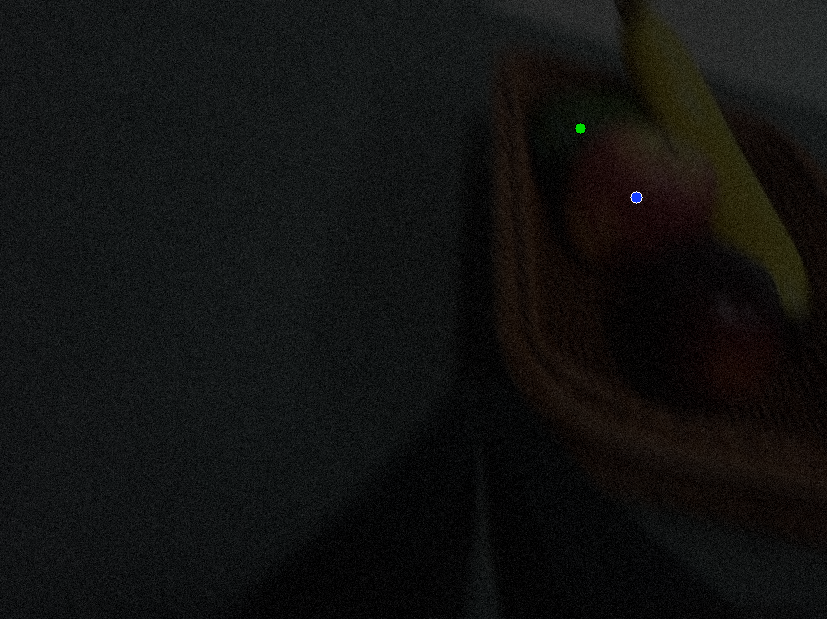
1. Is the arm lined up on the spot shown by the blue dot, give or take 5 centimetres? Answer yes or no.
no
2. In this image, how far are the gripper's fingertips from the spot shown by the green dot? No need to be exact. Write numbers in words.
twenty-nine centimetres
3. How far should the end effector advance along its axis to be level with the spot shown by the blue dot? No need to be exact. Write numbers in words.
twenty-one centimetres
